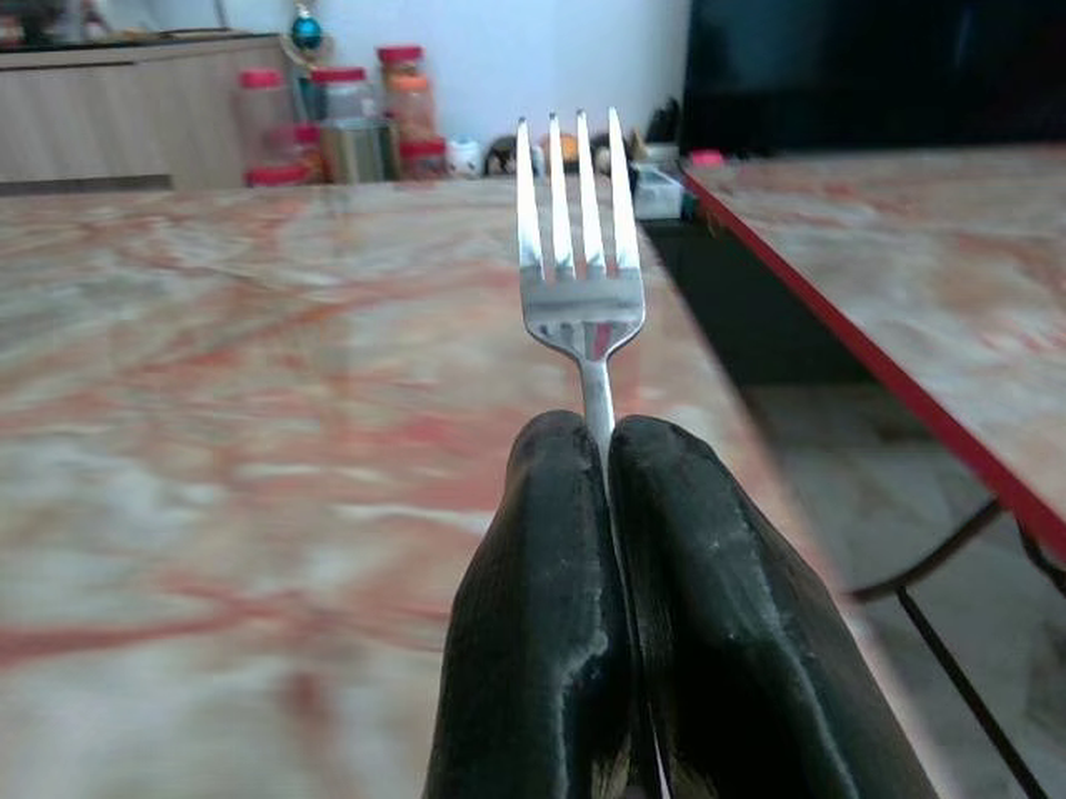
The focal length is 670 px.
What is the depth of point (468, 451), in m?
0.323
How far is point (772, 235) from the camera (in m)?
0.618
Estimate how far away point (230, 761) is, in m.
0.190
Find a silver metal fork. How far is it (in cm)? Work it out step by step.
Pixel: (578, 315)
Edges: (521, 302), (642, 289)
Apparent span = sqrt((642 - 521)^2 + (302 - 289)^2) = 122 px
Actual span: about 2.4 cm
Distance = focal length * actual span / apparent span = 670 * 2.4 / 122 = 13.2 cm
